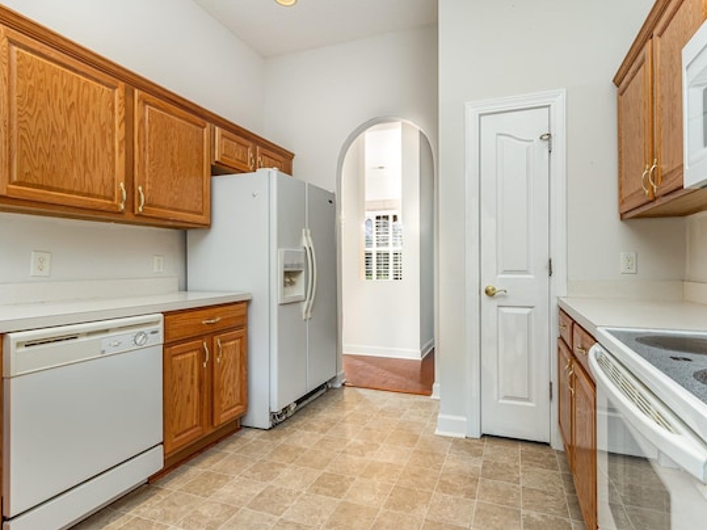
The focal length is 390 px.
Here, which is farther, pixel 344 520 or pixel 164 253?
pixel 164 253

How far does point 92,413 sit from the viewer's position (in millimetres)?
1710

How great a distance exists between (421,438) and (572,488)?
0.87m

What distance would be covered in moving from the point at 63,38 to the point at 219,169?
3.97 ft

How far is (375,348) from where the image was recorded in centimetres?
477

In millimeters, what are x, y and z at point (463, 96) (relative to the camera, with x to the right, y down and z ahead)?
(718, -1094, 2445)

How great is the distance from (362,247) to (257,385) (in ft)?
8.43

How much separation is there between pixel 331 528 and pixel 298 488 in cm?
35

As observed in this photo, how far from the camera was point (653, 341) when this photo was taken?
41.5 inches

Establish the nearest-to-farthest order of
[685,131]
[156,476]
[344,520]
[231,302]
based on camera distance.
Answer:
[685,131] → [344,520] → [156,476] → [231,302]

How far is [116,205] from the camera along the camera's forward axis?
2.10m

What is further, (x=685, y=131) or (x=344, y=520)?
(x=344, y=520)

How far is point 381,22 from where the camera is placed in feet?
10.5

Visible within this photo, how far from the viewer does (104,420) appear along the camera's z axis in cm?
175

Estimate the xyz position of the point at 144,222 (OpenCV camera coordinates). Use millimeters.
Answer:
(-1221, -252, 2351)

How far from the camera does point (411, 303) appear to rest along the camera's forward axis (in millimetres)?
4665

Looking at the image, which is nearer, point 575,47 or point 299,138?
point 575,47

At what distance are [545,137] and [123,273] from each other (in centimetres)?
271

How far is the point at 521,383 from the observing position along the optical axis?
2.34 meters

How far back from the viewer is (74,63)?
6.19 ft

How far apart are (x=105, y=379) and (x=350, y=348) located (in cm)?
337

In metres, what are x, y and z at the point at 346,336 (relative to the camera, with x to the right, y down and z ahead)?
(-0.07, 0.91, 4.95)

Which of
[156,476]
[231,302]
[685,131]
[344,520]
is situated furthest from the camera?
[231,302]
